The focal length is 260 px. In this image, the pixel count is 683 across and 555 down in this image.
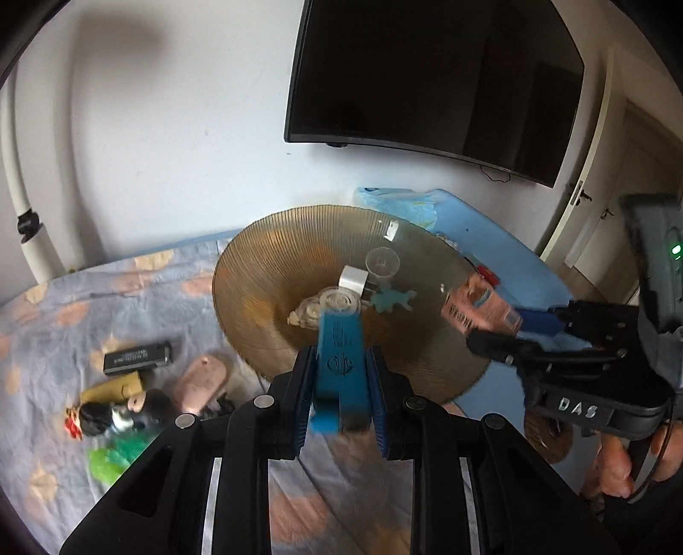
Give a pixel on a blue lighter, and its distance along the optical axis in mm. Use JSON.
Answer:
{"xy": [340, 363], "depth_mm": 113}

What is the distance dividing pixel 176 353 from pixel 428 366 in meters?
0.240

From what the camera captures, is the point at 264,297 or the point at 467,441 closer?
the point at 467,441

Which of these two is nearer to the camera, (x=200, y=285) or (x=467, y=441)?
(x=467, y=441)

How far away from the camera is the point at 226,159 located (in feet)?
1.011

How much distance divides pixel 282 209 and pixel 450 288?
285 millimetres

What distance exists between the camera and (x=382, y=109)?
0.845 feet

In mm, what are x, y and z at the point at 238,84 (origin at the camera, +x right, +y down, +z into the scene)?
(-127, -255, 242)

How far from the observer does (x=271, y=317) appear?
268mm

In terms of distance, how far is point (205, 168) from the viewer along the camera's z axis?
0.988 feet

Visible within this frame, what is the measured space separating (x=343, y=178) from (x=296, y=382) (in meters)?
0.400

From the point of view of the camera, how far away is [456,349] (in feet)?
0.704

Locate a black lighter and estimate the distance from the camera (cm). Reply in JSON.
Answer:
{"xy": [137, 352], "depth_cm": 19.2}

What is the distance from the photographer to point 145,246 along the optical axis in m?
0.317

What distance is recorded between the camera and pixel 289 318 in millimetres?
270

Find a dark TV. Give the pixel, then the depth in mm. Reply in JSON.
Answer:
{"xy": [427, 77], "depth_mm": 242}

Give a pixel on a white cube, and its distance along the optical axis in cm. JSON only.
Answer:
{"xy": [352, 280], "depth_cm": 30.0}

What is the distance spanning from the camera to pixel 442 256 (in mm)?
299

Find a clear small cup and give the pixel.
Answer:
(382,263)

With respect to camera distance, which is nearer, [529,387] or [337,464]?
[529,387]

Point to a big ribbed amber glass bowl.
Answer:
(256, 273)

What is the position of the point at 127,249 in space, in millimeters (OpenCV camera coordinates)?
(-320, -54, 300)

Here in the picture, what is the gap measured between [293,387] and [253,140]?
0.340 m
